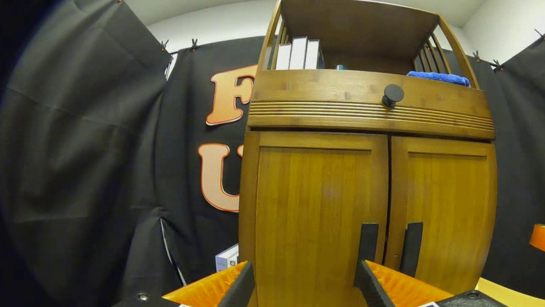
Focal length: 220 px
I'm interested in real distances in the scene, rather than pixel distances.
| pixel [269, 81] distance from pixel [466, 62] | 54 centimetres |
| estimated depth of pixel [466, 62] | 34 centimetres |
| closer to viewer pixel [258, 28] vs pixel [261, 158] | pixel [261, 158] |
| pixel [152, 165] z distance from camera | 88 centimetres |
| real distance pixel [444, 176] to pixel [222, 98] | 89 centimetres |
